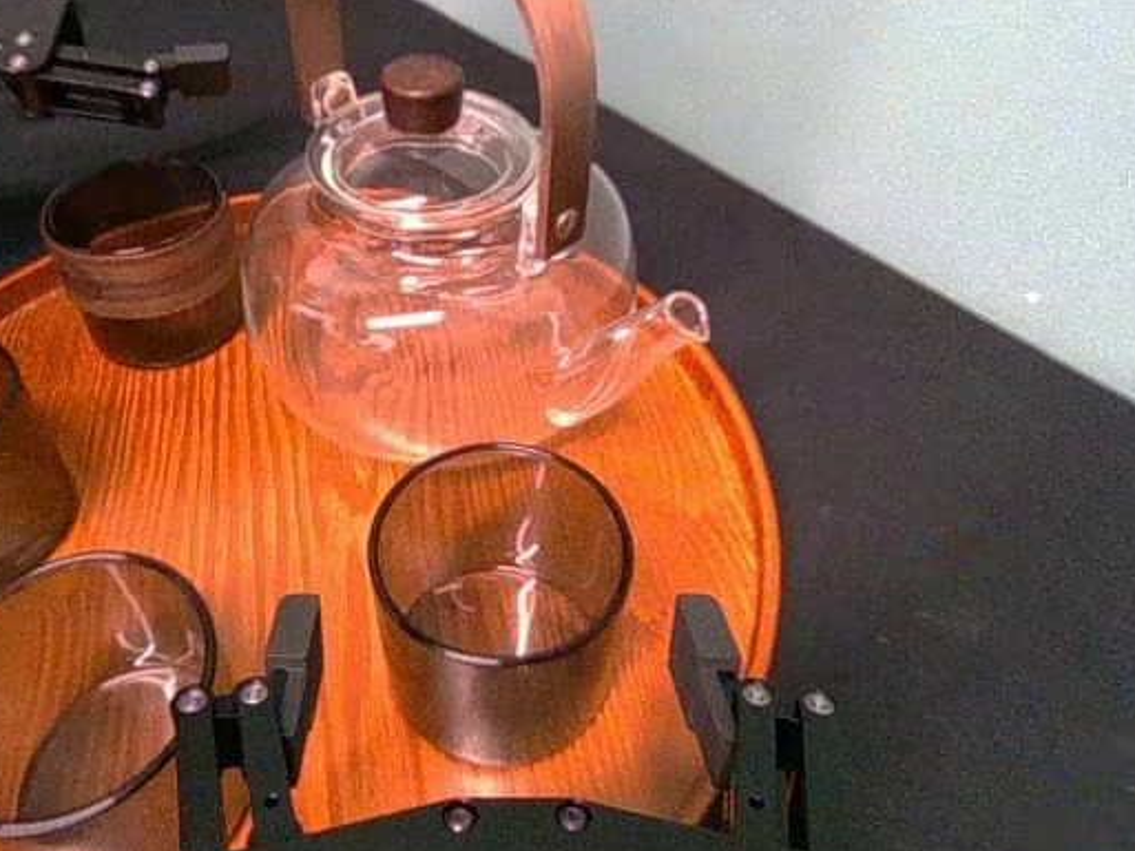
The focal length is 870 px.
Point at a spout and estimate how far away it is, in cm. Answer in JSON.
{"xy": [602, 370], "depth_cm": 27.0}
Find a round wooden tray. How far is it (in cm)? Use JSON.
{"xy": [200, 478], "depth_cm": 31.0}
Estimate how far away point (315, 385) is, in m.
0.29
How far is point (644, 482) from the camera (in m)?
0.30
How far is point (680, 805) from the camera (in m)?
0.22
